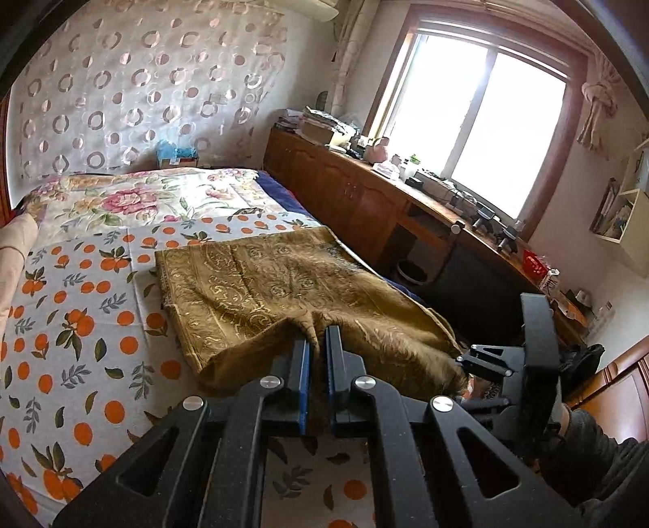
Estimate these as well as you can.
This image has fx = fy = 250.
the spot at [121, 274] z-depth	24 cm
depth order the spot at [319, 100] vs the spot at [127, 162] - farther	the spot at [319, 100]
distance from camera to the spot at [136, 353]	18 cm
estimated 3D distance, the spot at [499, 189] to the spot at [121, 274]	181 cm
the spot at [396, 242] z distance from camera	146 cm
